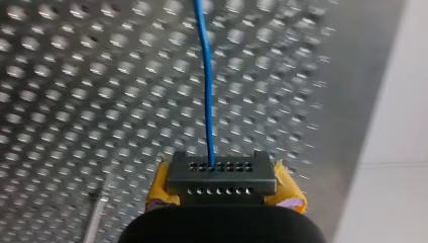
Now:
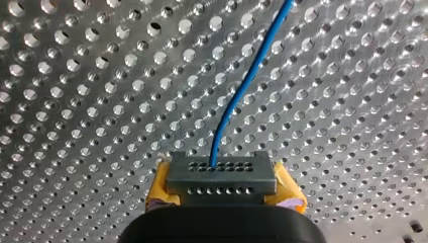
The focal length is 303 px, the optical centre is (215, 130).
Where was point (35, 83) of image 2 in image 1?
out of view
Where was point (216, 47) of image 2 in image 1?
[51, 91]
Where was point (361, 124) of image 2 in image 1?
hidden
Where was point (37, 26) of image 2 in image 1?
out of view
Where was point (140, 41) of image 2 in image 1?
out of view
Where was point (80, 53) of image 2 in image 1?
out of view
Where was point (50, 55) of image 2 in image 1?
out of view
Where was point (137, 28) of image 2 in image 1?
out of view
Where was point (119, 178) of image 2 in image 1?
out of view
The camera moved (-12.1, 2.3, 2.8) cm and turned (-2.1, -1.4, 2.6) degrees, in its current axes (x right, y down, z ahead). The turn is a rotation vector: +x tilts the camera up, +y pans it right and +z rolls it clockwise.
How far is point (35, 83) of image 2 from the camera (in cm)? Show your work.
In image 1: out of view, so can't triangulate
Depth ≈ 21.9 cm
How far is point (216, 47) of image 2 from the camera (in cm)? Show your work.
In image 1: (51, 91)
Lens distortion: small
With the camera's turn undone = (51, 91) rotated by (2.1, 1.4, -2.6) degrees = (58, 88)
Parallax in x = 58 - 216 = -158 px
Pixels from centre = 58 - 215 = -157 px
Depth = (focal length × move right - pixels from centre × move ahead) / parallax = (303 × (-12.1) - (-157) × 2.8) / (-158) = (-3666.3 - (-439.6)) / (-158) = -3226.7 / (-158) = 20.4 cm
